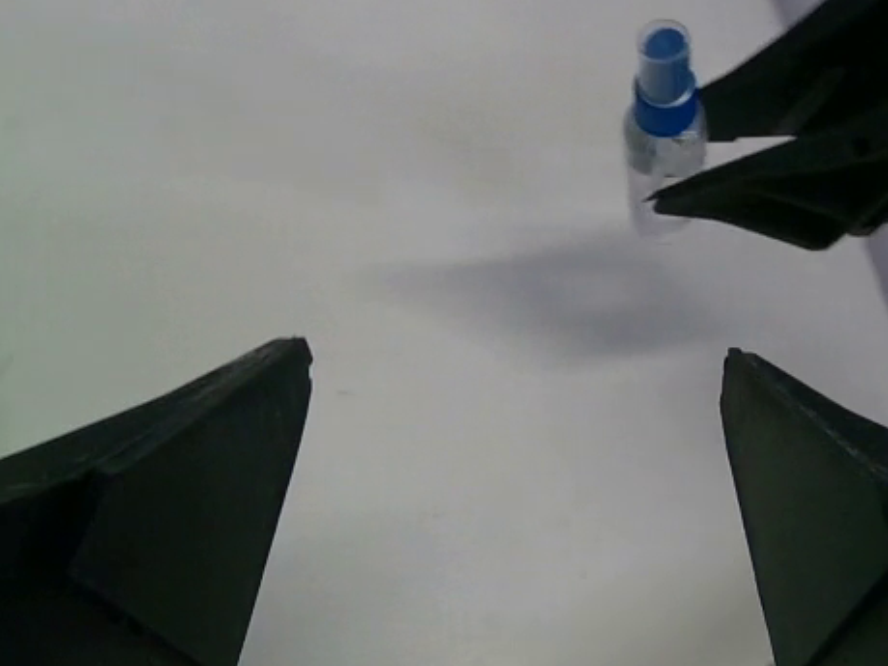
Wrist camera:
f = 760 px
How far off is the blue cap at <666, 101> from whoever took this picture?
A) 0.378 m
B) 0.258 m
B) 0.258 m
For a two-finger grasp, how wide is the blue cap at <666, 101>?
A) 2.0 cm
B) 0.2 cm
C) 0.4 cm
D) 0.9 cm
A) 2.0 cm
